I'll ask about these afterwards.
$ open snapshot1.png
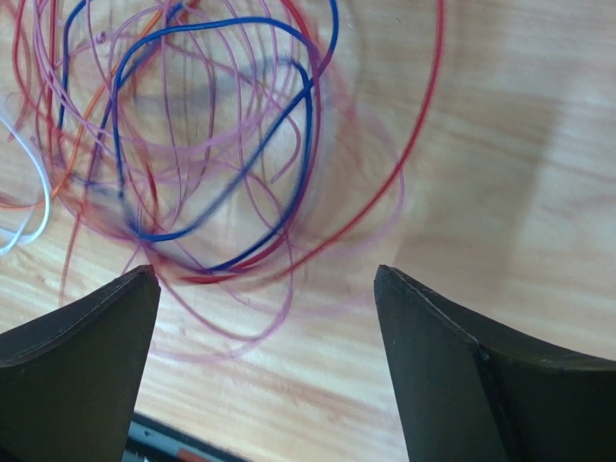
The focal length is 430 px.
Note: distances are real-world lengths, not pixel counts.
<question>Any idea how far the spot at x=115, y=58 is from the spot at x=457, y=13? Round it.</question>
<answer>Around 5 inches.</answer>
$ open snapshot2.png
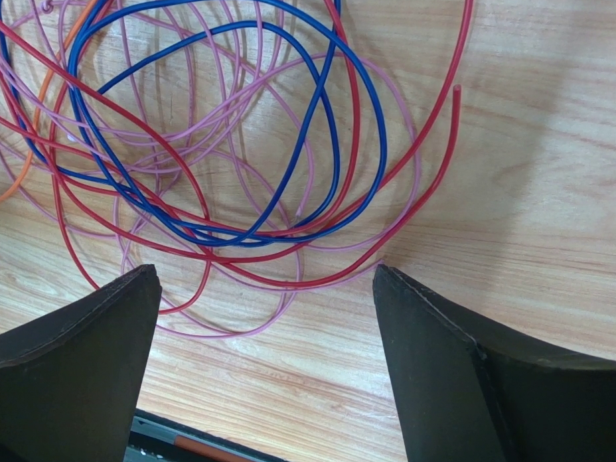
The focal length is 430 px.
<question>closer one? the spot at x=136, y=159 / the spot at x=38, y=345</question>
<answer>The spot at x=38, y=345.</answer>
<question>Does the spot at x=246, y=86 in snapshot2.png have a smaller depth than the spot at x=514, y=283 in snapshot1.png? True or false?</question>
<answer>True.</answer>
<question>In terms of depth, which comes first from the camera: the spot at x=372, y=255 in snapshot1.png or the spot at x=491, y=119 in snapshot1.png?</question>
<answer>The spot at x=491, y=119 in snapshot1.png.</answer>
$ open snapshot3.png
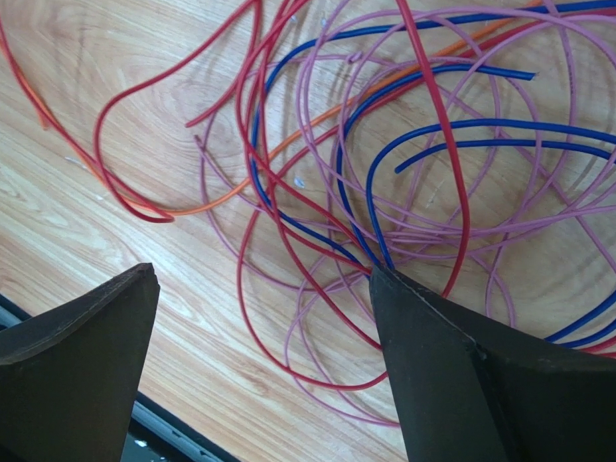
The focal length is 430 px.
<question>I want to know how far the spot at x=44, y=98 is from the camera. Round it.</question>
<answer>Around 7 inches.</answer>
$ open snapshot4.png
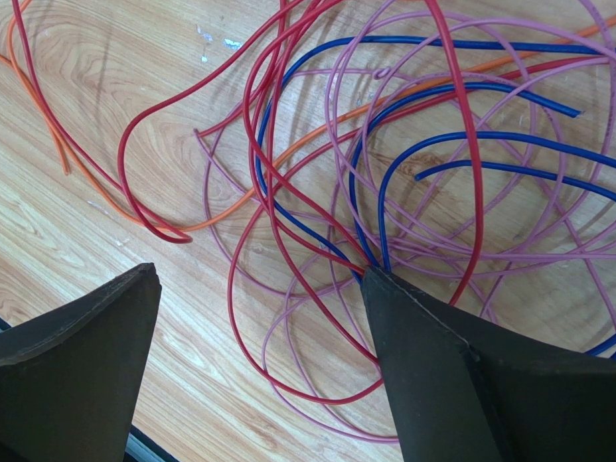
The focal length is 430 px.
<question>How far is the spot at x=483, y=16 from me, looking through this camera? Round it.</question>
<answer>Around 5 inches.</answer>
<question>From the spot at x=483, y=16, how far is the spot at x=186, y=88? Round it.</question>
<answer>Around 4 inches.</answer>
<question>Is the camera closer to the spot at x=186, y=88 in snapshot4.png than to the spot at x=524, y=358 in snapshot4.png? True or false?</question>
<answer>False.</answer>
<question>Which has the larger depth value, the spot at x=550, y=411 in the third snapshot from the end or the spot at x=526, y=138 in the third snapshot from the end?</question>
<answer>The spot at x=526, y=138 in the third snapshot from the end.</answer>
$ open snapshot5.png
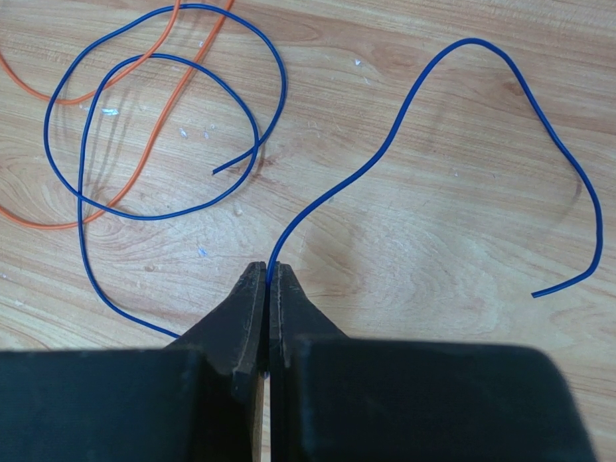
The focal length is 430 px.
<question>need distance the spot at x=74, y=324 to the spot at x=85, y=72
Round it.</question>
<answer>Around 5 inches.</answer>
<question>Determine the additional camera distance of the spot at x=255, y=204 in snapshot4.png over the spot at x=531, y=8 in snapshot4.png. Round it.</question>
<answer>Around 2 inches.</answer>
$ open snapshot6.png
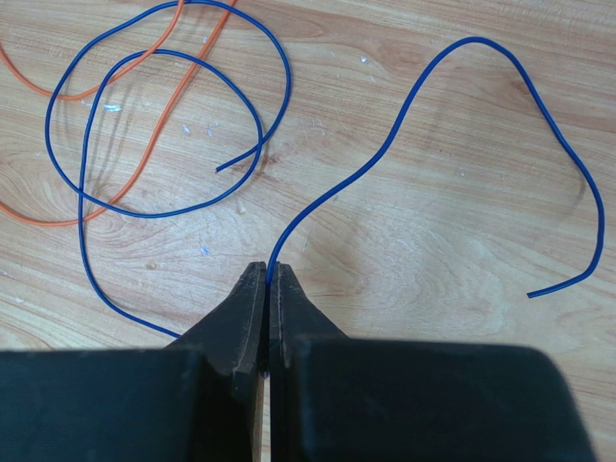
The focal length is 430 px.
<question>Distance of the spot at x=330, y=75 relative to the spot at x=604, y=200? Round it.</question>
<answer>Around 5 inches.</answer>
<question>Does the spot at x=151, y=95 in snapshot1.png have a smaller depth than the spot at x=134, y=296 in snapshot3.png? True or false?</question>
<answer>False.</answer>
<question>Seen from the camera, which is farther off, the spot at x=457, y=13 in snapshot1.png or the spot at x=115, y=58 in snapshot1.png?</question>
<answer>The spot at x=115, y=58 in snapshot1.png.</answer>
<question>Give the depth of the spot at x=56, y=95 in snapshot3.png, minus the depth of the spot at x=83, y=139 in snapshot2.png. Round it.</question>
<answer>1 inch.</answer>
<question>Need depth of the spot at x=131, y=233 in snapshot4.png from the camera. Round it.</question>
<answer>Around 8 inches.</answer>
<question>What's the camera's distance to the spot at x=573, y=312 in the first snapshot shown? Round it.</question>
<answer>Around 6 inches.</answer>
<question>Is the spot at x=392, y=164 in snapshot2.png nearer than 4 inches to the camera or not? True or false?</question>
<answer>False.</answer>
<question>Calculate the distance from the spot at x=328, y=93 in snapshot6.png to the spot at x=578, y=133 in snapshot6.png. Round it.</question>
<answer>Around 4 inches.</answer>
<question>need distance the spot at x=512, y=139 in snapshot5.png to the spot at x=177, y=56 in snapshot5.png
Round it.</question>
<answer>Around 6 inches.</answer>
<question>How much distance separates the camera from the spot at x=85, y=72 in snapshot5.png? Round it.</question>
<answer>Around 8 inches.</answer>
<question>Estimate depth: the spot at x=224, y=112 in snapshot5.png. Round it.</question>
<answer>Around 7 inches.</answer>
